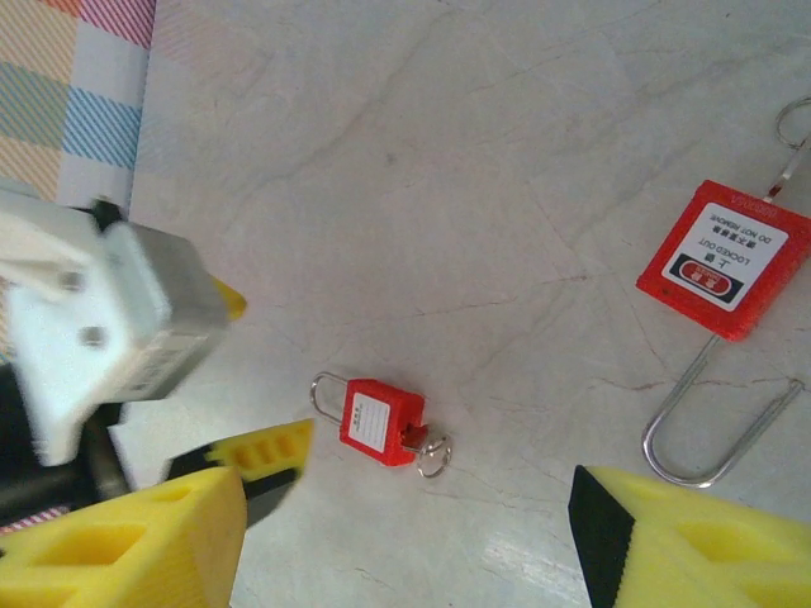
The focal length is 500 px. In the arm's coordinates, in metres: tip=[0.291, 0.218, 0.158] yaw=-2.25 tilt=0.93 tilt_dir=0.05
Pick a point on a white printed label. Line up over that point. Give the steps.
White printed label: pixel (727, 247)
Where the gripper would land: (649, 438)
Error right in the picture: about 0.038 m
Error up in the picture: about 0.067 m
Picture right, in the arm's axes = (cos(yaw), sin(yaw)) = (cos(-2.25), sin(-2.25)) = (-0.628, -0.778)
Picture up, in the arm's axes = (-sin(yaw), cos(yaw)) = (0.778, -0.628)
Move = error right * picture right + error up * picture up = 0.038 * (-0.628, -0.778) + 0.067 * (0.778, -0.628) = (0.028, -0.072) m
New position = tip + move = (0.291, 0.218) + (0.028, -0.072) = (0.319, 0.146) m
Distance to move = sqrt(0.028^2 + (-0.072)^2) = 0.077 m
Lined up to begin with (within 0.02 m)? 0.077 >= 0.02, so no
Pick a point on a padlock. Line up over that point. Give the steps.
Padlock: pixel (382, 424)
Where the gripper would land: (649, 438)
Error right in the picture: about -0.132 m
Error up in the picture: about 0.003 m
Picture right, in the arm's axes = (cos(yaw), sin(yaw)) = (cos(-2.25), sin(-2.25)) = (-0.628, -0.778)
Picture up, in the arm's axes = (-sin(yaw), cos(yaw)) = (0.778, -0.628)
Move = error right * picture right + error up * picture up = -0.132 * (-0.628, -0.778) + 0.003 * (0.778, -0.628) = (0.085, 0.101) m
New position = tip + move = (0.291, 0.218) + (0.085, 0.101) = (0.376, 0.319) m
Distance to move = sqrt(0.085^2 + 0.101^2) = 0.132 m
Lined up to begin with (within 0.02 m)? 0.132 >= 0.02, so no
